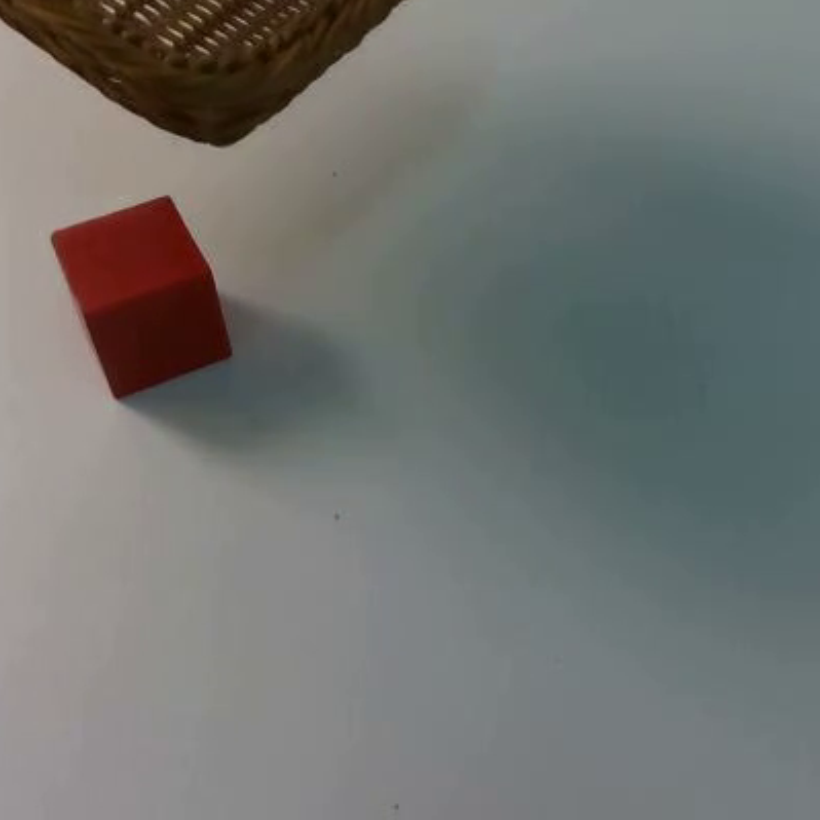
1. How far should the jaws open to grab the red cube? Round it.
approx. 2 inches
